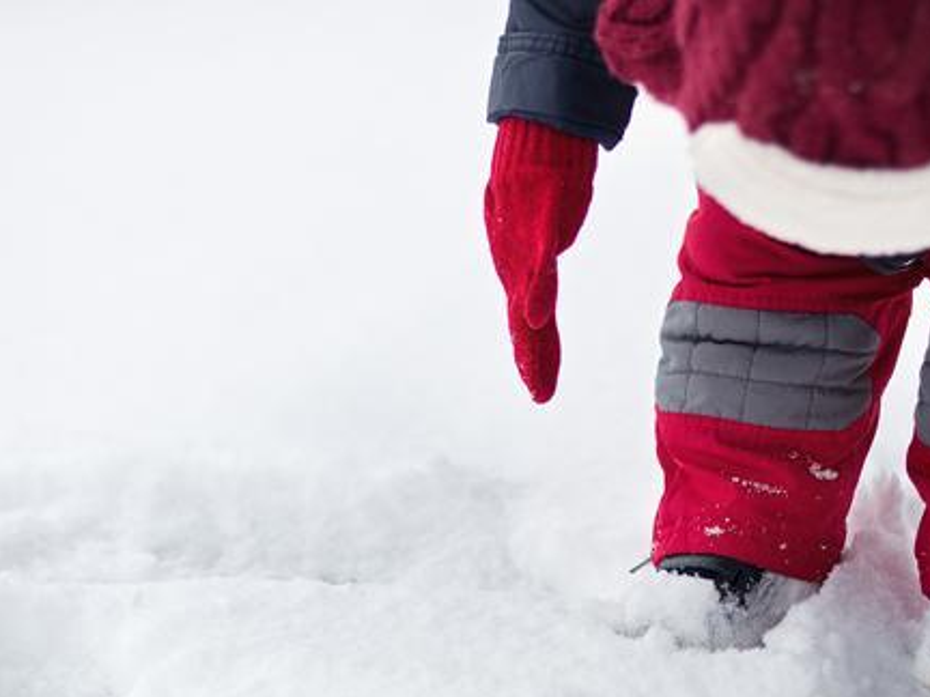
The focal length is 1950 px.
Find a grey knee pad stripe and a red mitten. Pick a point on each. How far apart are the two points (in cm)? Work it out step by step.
Grey knee pad stripe: at (767, 366), depth ≈ 117.8 cm
Red mitten: at (537, 235), depth ≈ 112.7 cm
Difference across the image ≈ 15.8 cm
Depth difference = 117.8 − 112.7 = 5.1 cm
Total distance = √(difference across the image² + depth difference²) = √(15.8² + 5.1²) = 16.6 cm
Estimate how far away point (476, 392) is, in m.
1.494
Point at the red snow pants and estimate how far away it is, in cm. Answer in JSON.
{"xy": [829, 377], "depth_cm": 118.2}
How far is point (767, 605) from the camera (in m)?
1.145
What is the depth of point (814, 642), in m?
1.064
